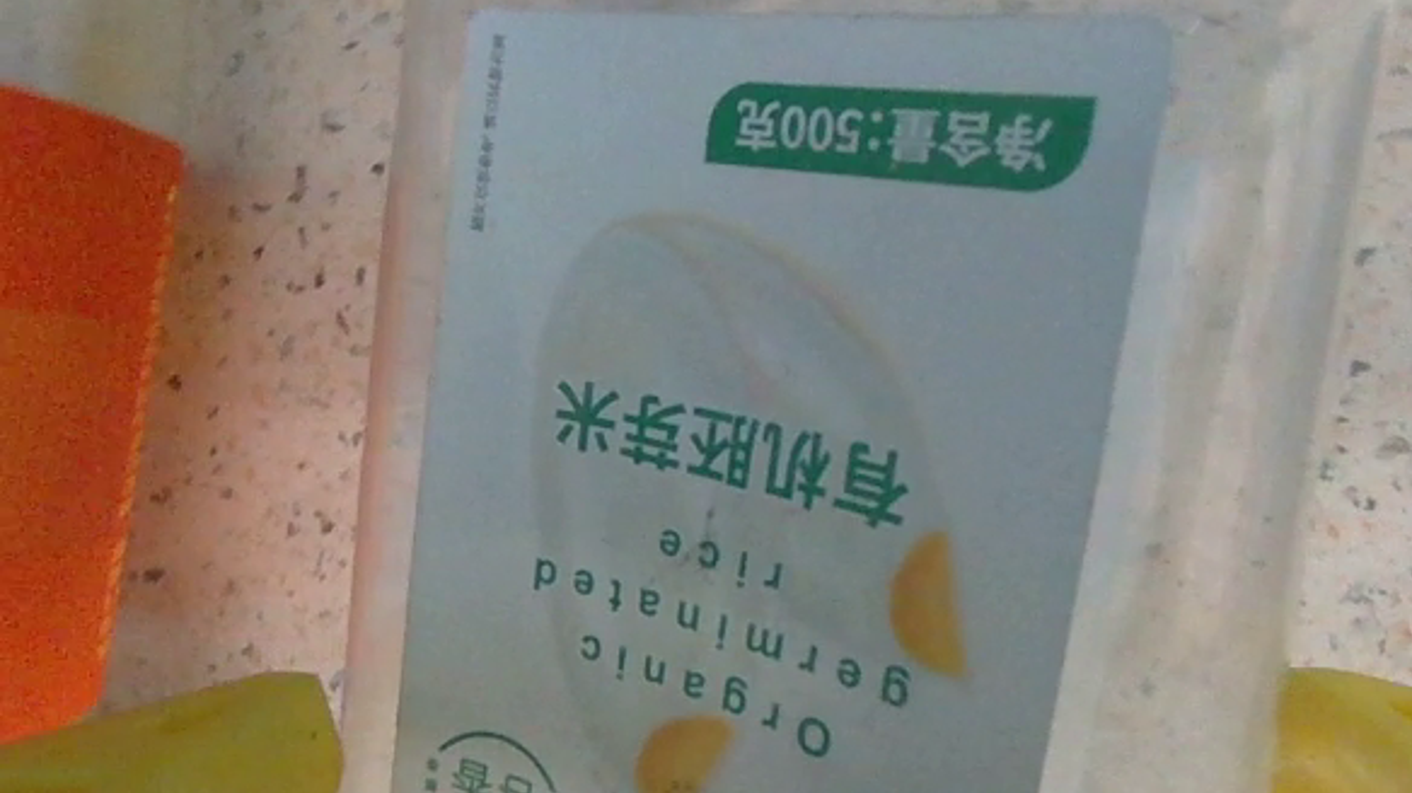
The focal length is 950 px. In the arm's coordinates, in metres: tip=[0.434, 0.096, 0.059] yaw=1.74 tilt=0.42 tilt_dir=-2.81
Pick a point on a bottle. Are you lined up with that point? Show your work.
Bottle: pixel (93, 73)
Where the gripper would land: (813, 589)
Offset right in the image ~ -0.108 m
Offset up in the image ~ 0.078 m
Image right, in the arm's axes = (cos(yaw), sin(yaw)) = (cos(1.74), sin(1.74)) = (-0.168, 0.986)
Image up, in the arm's axes = (-sin(yaw), cos(yaw)) = (-0.986, -0.168)
Move = offset right * image right + offset up * image up = -0.108 * (-0.168, 0.986) + 0.078 * (-0.986, -0.168) = (-0.059, -0.120) m
Target = tip + move = (0.434, 0.096) + (-0.059, -0.120) = (0.375, -0.024) m
Distance to move = sqrt((-0.059)**2 + (-0.120)**2) = 0.134 m
Lined up (within 0.02 m)? 0.134 >= 0.02, so no
